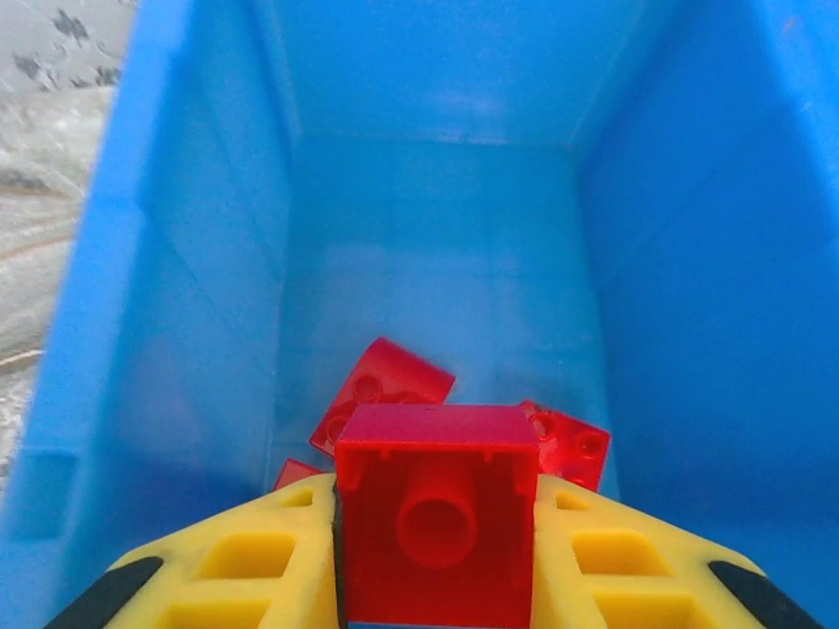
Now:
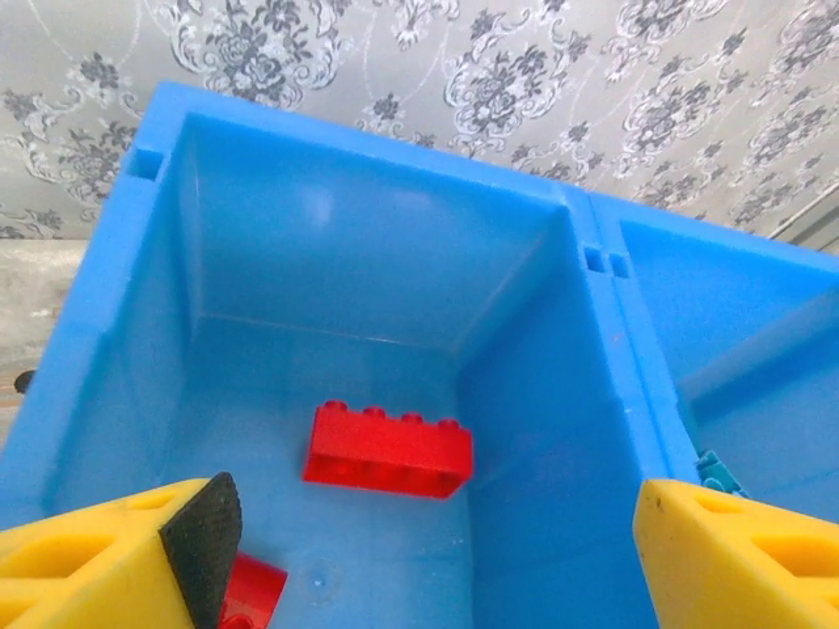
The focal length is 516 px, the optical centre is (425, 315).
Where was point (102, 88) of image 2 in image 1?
out of view
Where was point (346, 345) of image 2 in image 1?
[452, 151]
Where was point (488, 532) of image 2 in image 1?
[621, 321]
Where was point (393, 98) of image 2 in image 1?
out of view
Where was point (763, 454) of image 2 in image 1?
out of view
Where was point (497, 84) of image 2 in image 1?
out of view
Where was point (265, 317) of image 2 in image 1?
[364, 128]
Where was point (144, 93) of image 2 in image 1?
out of view
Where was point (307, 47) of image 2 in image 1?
out of view
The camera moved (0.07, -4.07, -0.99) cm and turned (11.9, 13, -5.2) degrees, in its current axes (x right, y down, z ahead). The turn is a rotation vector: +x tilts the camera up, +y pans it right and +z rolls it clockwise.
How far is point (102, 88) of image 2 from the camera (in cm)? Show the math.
Same point in image 1: out of view, so can't triangulate
Estimated depth ≈ 19.7 cm
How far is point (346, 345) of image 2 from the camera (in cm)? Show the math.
Same point in image 1: (452, 151)
Lens distortion: small
Without the rotation = (452, 151) rotated by (-11.9, -13, 5.2) degrees = (345, 260)
Disparity in y = 260 − 345 = -85 px
Pixels from centre = 260 − 315 = -55 px
Depth = (focal length × move down − pixels from centre × move ahead) ÷ disparity = (516 × (-4.07) − (-55) × (-0.99)) ÷ (-85) = (-2100.12 − 54.45) ÷ (-85) = -2154.57 ÷ (-85) = 25.3 cm
